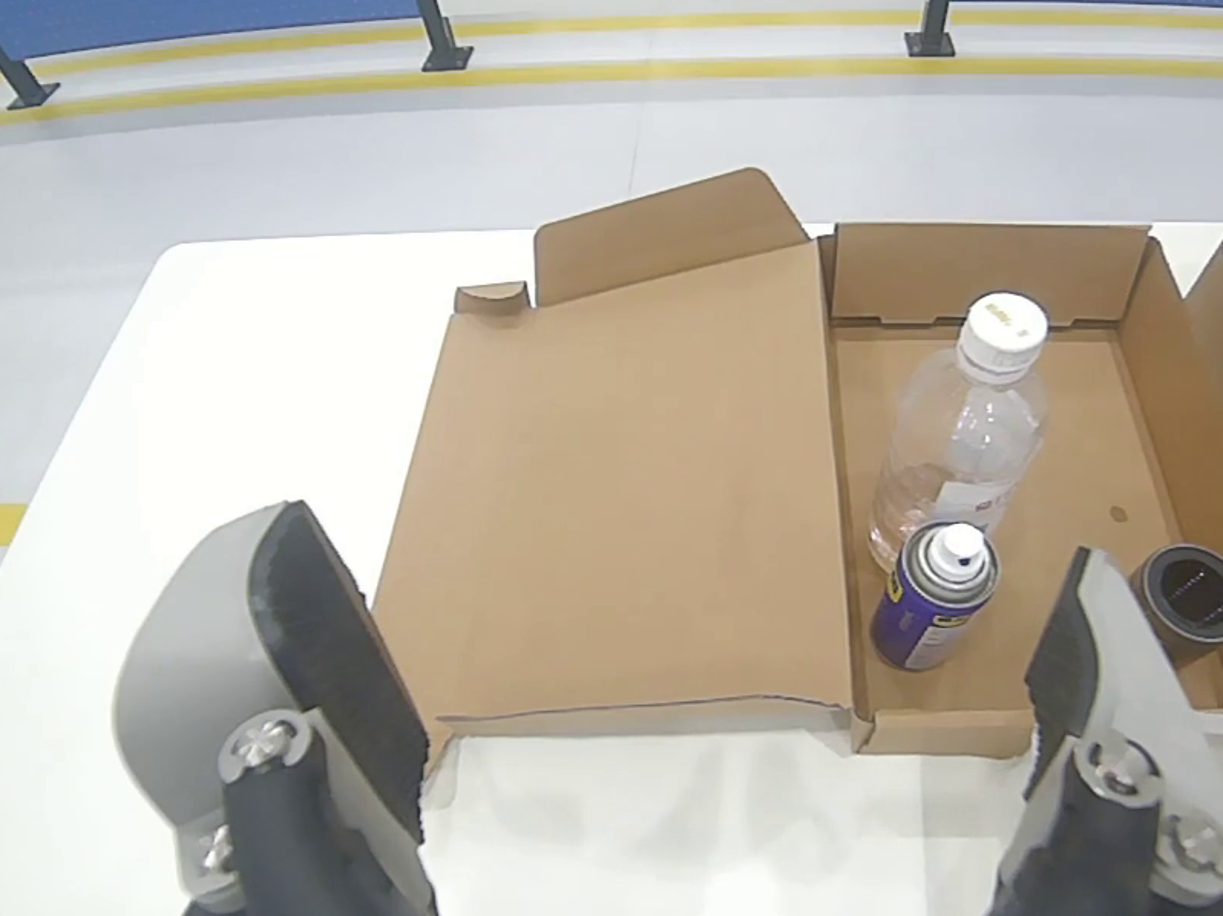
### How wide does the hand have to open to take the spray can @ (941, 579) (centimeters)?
4 centimeters

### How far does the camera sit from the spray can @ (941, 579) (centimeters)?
31 centimeters

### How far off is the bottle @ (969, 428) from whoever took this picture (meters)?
0.30 meters

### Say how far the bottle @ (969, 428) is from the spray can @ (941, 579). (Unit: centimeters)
6 centimeters

